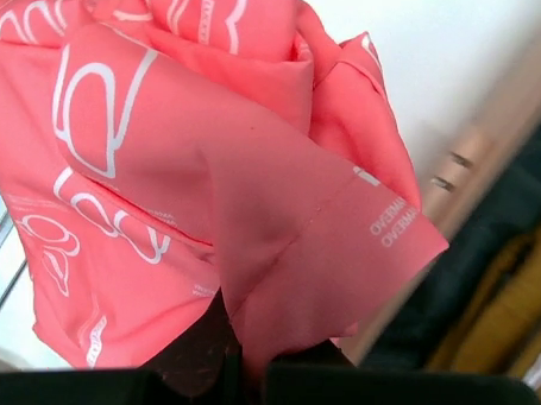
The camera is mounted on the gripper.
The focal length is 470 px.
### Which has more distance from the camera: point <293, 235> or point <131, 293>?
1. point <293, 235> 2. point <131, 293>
2

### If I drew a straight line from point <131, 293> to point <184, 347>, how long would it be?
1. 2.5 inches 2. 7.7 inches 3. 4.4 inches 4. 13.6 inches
1

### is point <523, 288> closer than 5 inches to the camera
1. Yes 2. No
2

